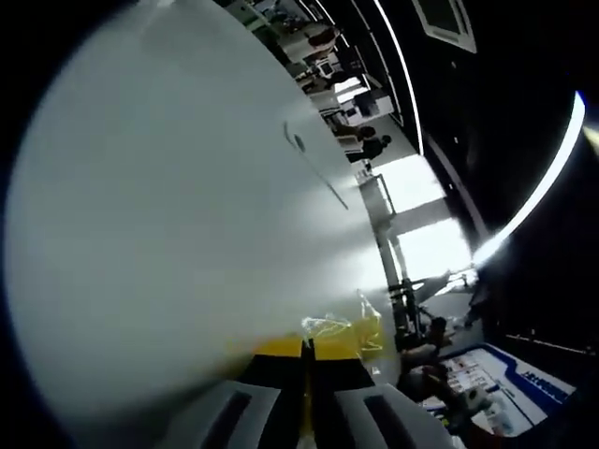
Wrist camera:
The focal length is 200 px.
depth of pixel (216, 377)
In centimeters, please. Number only. 8.4
depth of pixel (380, 296)
In centimeters, please. Number only. 59.4
I want to know how far pixel (402, 127) is from pixel (226, 369). In centimeters, please. Number only. 673.4
Figure out whether pixel (226, 369) or pixel (295, 102) is nearer the camera. pixel (226, 369)
Distance of pixel (327, 295) relative to pixel (216, 377)? In centimeters, please. Number only. 17.7
So how far away from us is pixel (402, 127) in this picture? In centimeters, please. Number only. 486.0
Measure pixel (295, 102) to pixel (380, 296), straight line. In centimeters, please. Number only. 64.0
Relative to the camera, is pixel (478, 212) farther off than pixel (327, 295)? Reply YES or NO. YES
